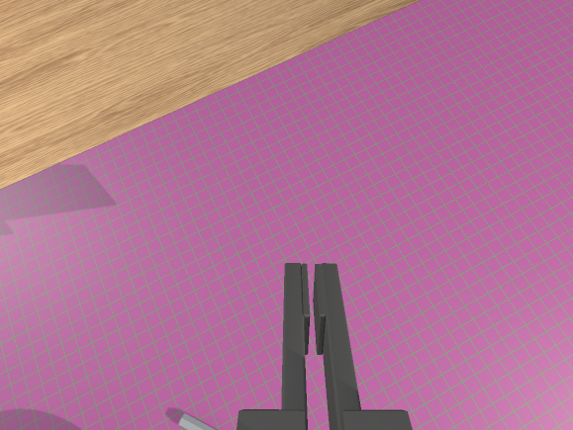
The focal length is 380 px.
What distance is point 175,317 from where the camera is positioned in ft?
0.845

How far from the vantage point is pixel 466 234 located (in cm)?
26.1

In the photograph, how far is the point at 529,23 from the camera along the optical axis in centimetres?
30.4

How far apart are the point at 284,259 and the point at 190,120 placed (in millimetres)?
133

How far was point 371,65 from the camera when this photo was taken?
0.988ft

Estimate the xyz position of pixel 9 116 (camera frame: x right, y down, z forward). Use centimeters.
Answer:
(-83.0, -29.8, 114.5)

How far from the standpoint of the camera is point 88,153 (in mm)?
293

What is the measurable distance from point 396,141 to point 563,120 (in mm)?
128

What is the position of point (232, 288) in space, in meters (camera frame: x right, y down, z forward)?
(-0.037, 0.049, 0.261)

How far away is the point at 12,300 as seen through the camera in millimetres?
267

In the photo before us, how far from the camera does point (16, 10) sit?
1254 mm

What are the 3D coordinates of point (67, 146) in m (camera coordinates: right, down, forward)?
(-0.633, -0.199, 1.107)

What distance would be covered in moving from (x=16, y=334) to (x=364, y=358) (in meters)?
0.230

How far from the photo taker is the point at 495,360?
0.787 feet

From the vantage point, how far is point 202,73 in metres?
1.150

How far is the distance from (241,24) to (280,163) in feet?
3.557
